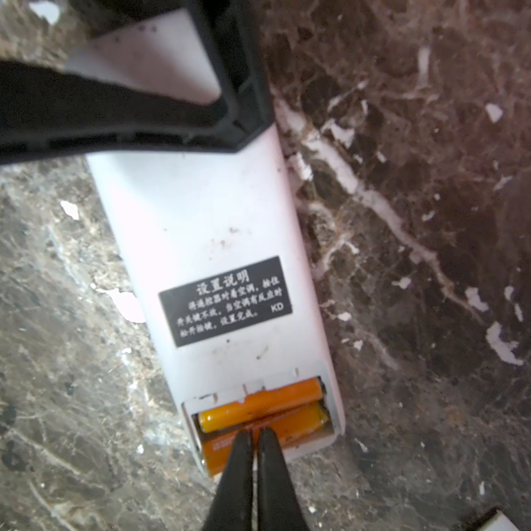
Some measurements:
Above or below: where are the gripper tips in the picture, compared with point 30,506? above
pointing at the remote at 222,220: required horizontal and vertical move left by 0.3 in, up by 2.5 in
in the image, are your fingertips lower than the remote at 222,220 yes
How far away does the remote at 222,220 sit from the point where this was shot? 3.3 in
